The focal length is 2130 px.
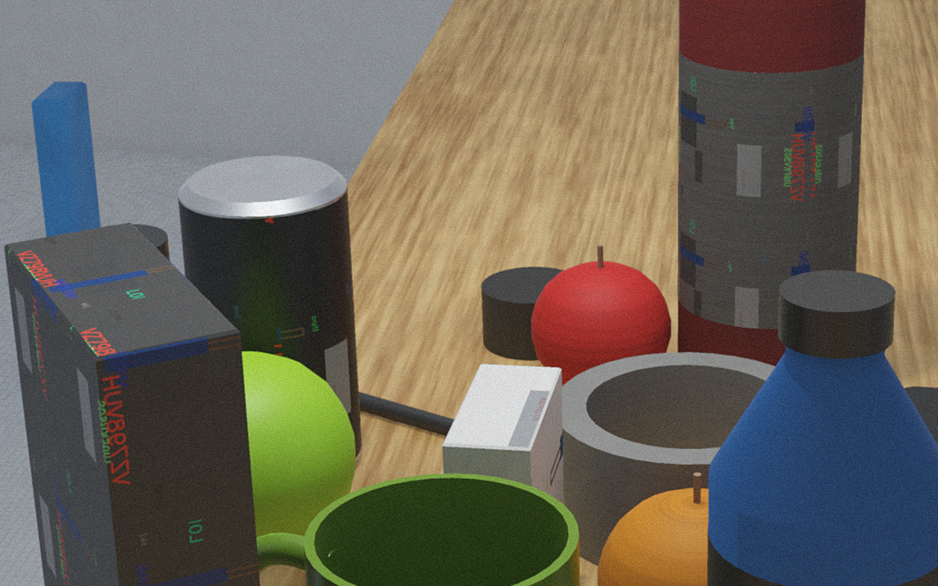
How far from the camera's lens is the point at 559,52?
57.44 inches

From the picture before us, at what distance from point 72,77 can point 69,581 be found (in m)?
3.097

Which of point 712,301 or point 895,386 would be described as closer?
point 895,386

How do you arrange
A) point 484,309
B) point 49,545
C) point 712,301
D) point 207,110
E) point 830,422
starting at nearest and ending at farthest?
point 830,422 → point 49,545 → point 712,301 → point 484,309 → point 207,110

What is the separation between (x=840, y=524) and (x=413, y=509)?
0.162 m

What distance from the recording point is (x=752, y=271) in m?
0.879

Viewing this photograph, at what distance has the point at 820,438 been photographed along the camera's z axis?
551 millimetres

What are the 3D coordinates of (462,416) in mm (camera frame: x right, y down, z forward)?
(-2, 41, 714)

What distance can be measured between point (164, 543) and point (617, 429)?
13.20 inches

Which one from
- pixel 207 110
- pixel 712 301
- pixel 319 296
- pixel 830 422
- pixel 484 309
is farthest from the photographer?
pixel 207 110

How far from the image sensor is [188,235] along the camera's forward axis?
2.698 ft

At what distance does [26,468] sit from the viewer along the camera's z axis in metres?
2.480

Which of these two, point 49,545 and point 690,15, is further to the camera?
point 690,15

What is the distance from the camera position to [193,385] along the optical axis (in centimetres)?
51.7

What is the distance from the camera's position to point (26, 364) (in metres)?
0.584

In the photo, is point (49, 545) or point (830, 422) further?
point (49, 545)

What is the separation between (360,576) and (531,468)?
71 mm

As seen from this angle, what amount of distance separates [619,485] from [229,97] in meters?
2.814

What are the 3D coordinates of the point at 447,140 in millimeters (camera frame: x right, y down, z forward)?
(-13, -92, 1280)

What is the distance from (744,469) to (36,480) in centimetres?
19.9

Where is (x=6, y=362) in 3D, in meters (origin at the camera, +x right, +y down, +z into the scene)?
(-0.602, 0.091, 2.775)

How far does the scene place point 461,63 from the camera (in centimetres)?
144.1

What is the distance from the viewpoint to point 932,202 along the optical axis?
1.147 meters
